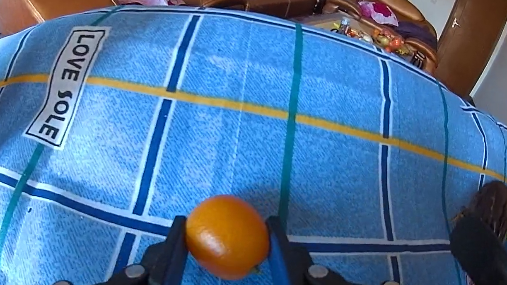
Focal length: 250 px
The orange has a width of 3.3cm.
Of the two, the blue checked cloth and the orange, the one nearest the camera is the orange.
